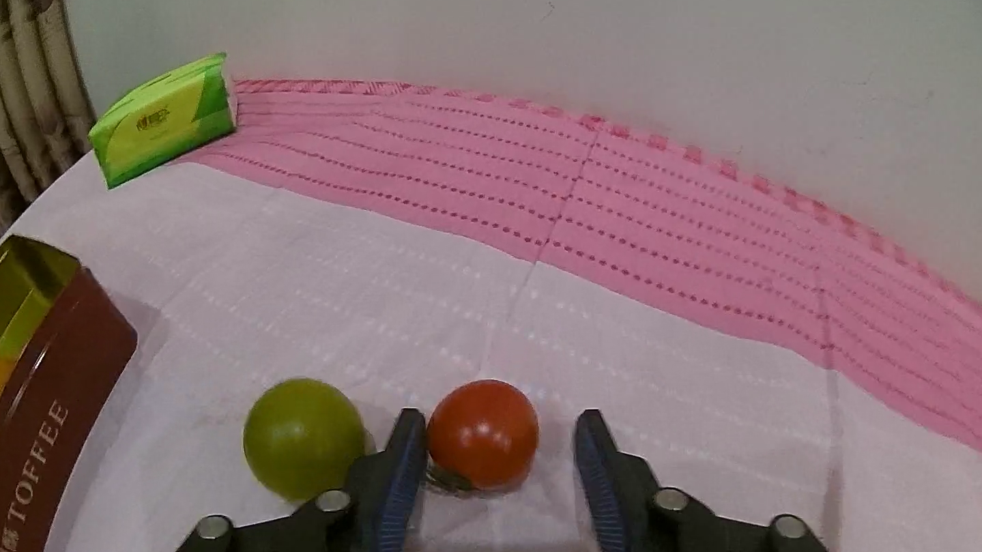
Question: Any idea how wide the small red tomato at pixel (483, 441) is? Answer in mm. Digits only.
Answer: 30

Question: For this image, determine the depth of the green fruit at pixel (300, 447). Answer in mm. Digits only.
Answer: 95

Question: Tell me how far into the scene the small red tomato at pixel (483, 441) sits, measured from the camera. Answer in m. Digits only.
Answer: 0.104

